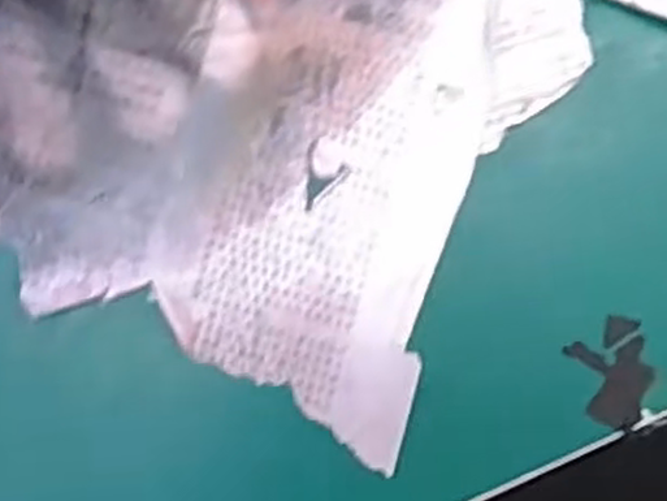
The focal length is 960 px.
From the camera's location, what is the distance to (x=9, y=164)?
0.911 ft

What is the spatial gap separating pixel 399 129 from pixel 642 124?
0.07 meters

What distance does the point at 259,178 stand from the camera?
11.15 inches

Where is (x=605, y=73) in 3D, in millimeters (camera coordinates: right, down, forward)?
(82, -54, 293)

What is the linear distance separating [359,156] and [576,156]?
6.5 cm

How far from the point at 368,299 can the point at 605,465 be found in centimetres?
22.8

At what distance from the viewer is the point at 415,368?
283 mm

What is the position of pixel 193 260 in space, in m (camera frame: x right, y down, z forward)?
(-0.041, 0.003, 0.281)

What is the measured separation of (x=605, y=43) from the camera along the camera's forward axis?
11.56 inches

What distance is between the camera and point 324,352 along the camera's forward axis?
0.28 metres

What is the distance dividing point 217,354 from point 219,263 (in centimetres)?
2.7

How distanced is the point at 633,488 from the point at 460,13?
10.52 inches

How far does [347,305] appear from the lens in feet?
0.93

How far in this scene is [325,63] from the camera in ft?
0.93

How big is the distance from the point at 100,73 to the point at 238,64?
4.0 centimetres

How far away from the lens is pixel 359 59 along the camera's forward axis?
0.936ft

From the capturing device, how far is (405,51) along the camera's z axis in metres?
0.29

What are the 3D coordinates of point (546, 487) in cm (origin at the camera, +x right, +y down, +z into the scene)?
(10.0, 11.1, 46.2)
